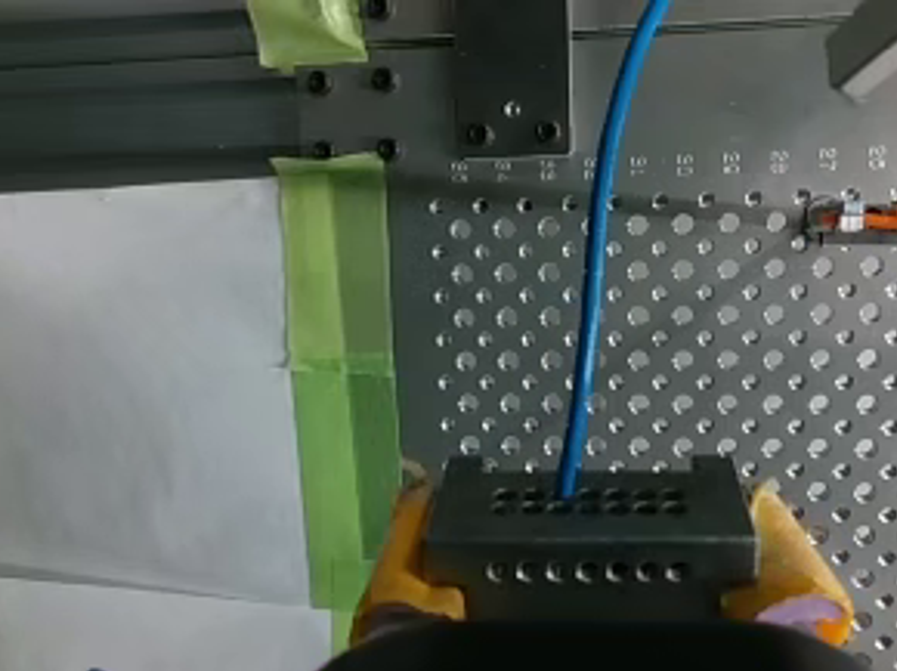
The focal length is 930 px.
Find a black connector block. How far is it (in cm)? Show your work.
Location: (589, 511)
Endpoints: (425, 538), (753, 538)
Apparent size = 753 − 425 = 328 px
True size ≈ 4.2 cm
Depth = focal length × true size / apparent size = 930 × 4.2 / 328 = 11.9 cm
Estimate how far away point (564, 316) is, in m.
0.421
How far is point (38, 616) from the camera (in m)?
0.491
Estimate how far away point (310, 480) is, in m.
0.451
